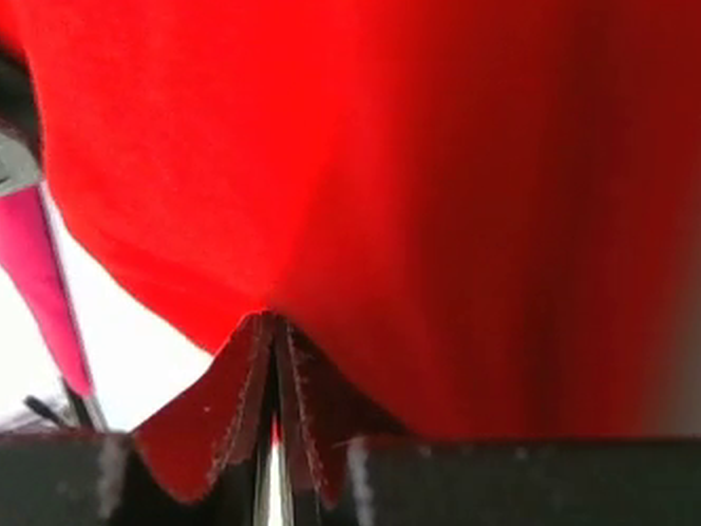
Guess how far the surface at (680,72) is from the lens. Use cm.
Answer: The camera is 11.8 centimeters from the surface at (680,72).
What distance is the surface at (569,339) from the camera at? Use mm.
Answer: Roughly 150 millimeters from the viewpoint.
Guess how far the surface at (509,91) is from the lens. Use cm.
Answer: Roughly 13.2 centimeters from the viewpoint.
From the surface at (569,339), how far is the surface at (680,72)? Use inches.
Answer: 2.0 inches
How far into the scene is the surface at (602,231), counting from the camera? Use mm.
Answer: Maybe 138 millimeters.
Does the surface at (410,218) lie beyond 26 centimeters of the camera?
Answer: No
